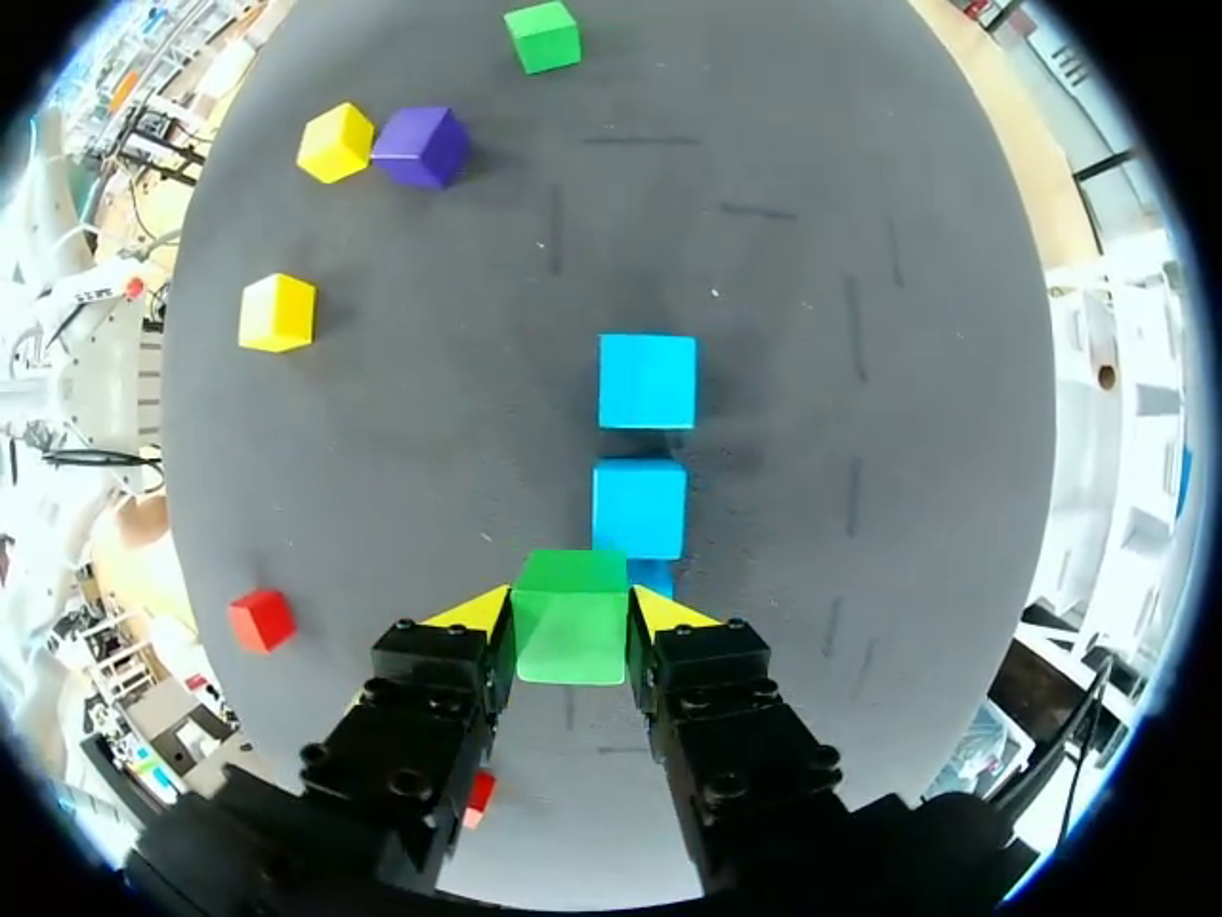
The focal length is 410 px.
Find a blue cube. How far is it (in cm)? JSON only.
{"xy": [646, 371], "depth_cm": 12.4}
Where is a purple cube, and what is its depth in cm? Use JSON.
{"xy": [422, 144], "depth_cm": 12.1}
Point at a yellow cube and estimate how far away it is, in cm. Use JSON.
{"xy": [337, 142], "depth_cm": 12.5}
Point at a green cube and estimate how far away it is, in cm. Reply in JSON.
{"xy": [569, 593], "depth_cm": 9.0}
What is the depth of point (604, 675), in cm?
9.2
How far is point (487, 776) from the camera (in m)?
0.181
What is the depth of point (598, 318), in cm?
15.2
